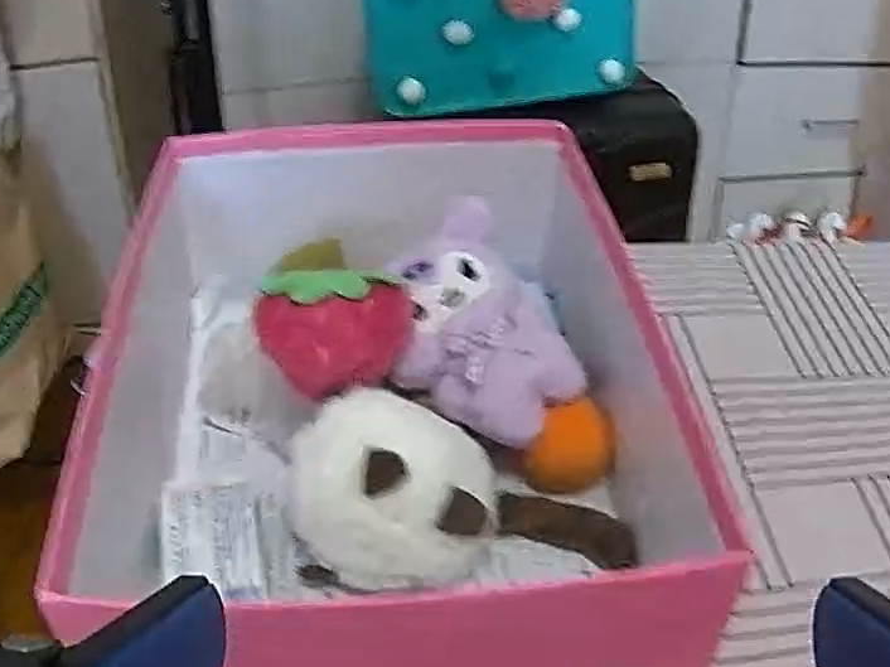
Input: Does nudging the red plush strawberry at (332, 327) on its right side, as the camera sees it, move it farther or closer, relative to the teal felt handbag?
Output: farther
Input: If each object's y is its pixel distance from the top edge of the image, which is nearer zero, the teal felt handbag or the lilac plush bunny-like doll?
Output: the teal felt handbag
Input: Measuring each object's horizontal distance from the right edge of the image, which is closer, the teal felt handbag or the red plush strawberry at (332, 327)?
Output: the teal felt handbag
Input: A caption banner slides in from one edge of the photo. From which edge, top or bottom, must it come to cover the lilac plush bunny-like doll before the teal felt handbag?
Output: bottom
